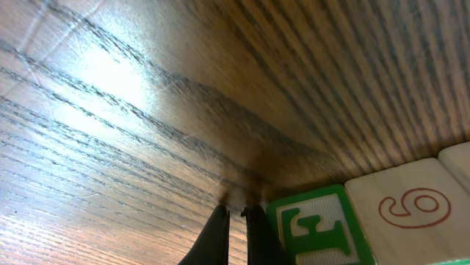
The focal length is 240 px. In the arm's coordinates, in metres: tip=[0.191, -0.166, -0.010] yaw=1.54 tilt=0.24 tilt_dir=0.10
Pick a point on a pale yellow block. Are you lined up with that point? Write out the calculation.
Pale yellow block: pixel (421, 238)
Spot straight below the gripper: (233, 211)
Error right in the picture ≈ 0.052 m
Error up in the picture ≈ 0.023 m (measured parallel to the ground, though from here the point appears below the landing spot)
Picture right, in the arm's axes = (cos(yaw), sin(yaw)) = (cos(1.54), sin(1.54)) = (0.031, 1.000)
Picture up, in the arm's axes = (-sin(yaw), cos(yaw)) = (-1.000, 0.031)
Move = error right × picture right + error up × picture up = 0.052 × (0.031, 1.000) + 0.023 × (-1.000, 0.031) = (-0.021, 0.053) m
New position = tip + move = (0.191, -0.166) + (-0.021, 0.053) = (0.170, -0.113) m
Distance to move = √((-0.021)² + 0.053²) = 0.057 m
Lined up (within 0.02 m)? 0.057 ≥ 0.02, so no
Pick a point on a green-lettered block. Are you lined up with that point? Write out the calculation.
Green-lettered block: pixel (312, 218)
Spot straight below the gripper: (233, 211)
Error right in the picture ≈ 0.027 m
Error up in the picture ≈ 0.013 m (measured parallel to the ground, though from here the point appears below the landing spot)
Picture right, in the arm's axes = (cos(yaw), sin(yaw)) = (cos(1.54), sin(1.54)) = (0.031, 1.000)
Picture up, in the arm's axes = (-sin(yaw), cos(yaw)) = (-1.000, 0.031)
Move = error right × picture right + error up × picture up = 0.027 × (0.031, 1.000) + 0.013 × (-1.000, 0.031) = (-0.012, 0.027) m
New position = tip + move = (0.191, -0.166) + (-0.012, 0.027) = (0.179, -0.139) m
Distance to move = √((-0.012)² + 0.027²) = 0.030 m
Lined up (within 0.02 m)? 0.030 ≥ 0.02, so no
